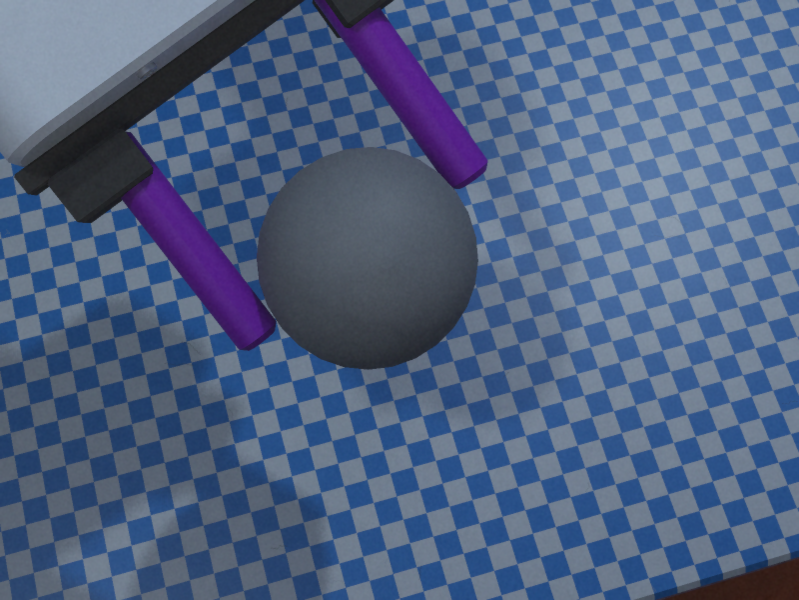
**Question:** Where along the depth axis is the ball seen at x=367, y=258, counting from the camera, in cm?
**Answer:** The distance from the camera to the ball seen at x=367, y=258 is 25.5 cm.

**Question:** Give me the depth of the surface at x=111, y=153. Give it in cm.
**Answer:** The distance between the lens and the surface at x=111, y=153 is 26.0 cm.

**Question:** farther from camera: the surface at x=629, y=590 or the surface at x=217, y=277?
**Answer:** Depth comparison of the surface at x=629, y=590 and the surface at x=217, y=277: the farther is the surface at x=629, y=590.

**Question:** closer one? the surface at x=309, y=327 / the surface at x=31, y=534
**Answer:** When the surface at x=309, y=327 and the surface at x=31, y=534 are compared by distance to the camera, the closer is the surface at x=309, y=327.

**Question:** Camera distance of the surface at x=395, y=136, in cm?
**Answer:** From the lens, the surface at x=395, y=136 is about 42.8 cm away.

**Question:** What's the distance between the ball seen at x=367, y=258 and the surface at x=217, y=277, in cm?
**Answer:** The ball seen at x=367, y=258 and the surface at x=217, y=277 are 4.0 cm apart.

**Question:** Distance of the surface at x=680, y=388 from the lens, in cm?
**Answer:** Relative to the camera, the surface at x=680, y=388 sits at a depth of 39.5 cm.

